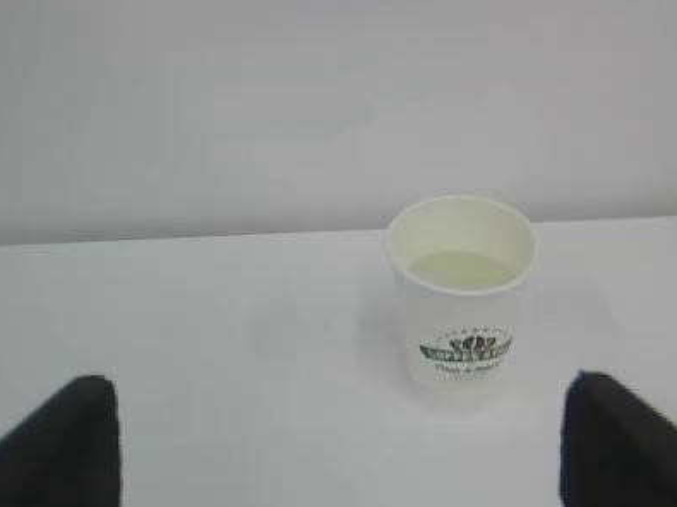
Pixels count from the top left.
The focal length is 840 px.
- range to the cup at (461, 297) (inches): 16.4
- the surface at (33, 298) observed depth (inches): 24.1
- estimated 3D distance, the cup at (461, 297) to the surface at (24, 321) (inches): 13.2
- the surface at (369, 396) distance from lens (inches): 20.5
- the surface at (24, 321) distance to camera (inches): 23.4
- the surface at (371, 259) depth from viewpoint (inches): 24.6
